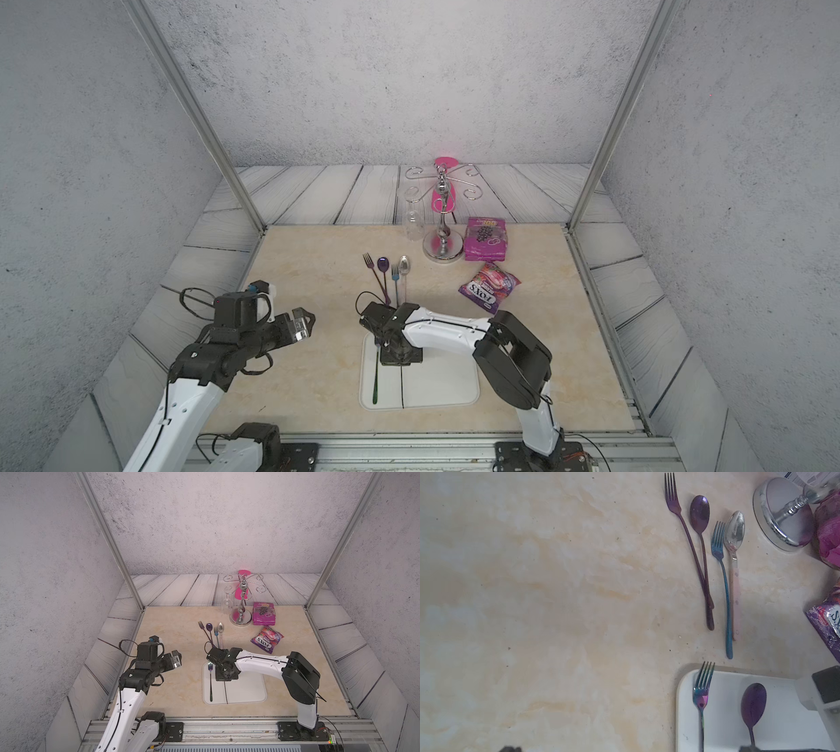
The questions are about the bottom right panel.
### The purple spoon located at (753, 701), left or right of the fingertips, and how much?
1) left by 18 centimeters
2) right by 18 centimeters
2

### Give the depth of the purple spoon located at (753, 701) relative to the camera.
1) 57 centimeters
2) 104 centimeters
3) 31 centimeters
3

